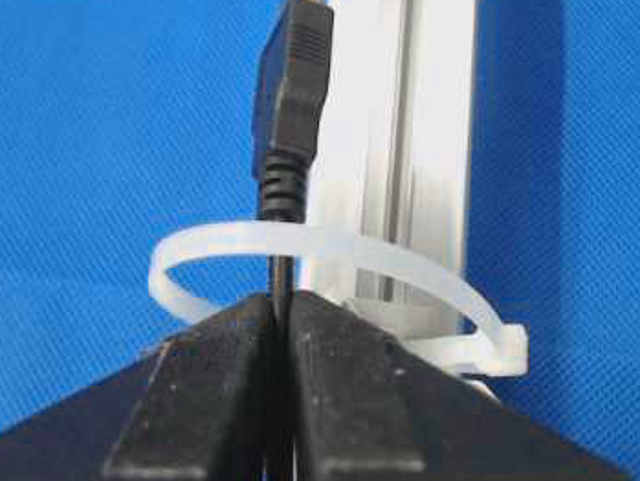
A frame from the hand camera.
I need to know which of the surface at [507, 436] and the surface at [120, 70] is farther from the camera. the surface at [120, 70]
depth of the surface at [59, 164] approximately 25 centimetres
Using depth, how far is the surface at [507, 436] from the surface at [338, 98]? approximately 14 centimetres
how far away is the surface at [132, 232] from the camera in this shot approximately 25 centimetres
